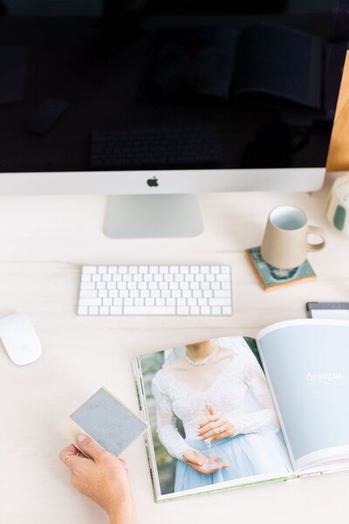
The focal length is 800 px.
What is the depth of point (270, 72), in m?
1.36
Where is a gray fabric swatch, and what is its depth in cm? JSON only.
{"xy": [108, 422], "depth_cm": 128.0}
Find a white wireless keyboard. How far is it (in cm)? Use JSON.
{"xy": [156, 290], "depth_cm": 146.6}
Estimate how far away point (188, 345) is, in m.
1.38
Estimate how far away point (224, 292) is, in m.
1.46
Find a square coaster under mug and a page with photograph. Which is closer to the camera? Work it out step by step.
Square coaster under mug: pixel (277, 272), depth ~ 148.3 cm
Page with photograph: pixel (208, 418), depth ~ 129.2 cm
Comparison: 129.2 < 148.3
Answer: page with photograph
